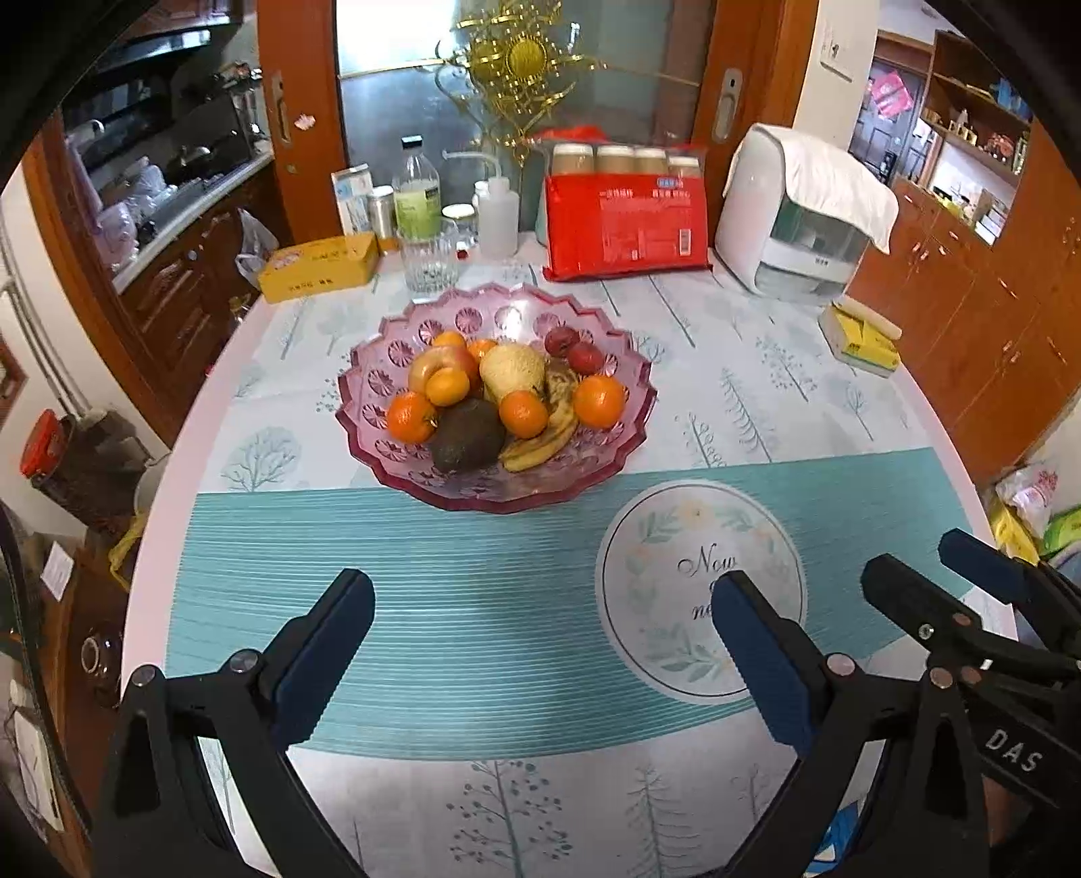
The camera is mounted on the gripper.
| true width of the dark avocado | 62 mm |
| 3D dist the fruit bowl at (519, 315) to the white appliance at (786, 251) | 450 mm |
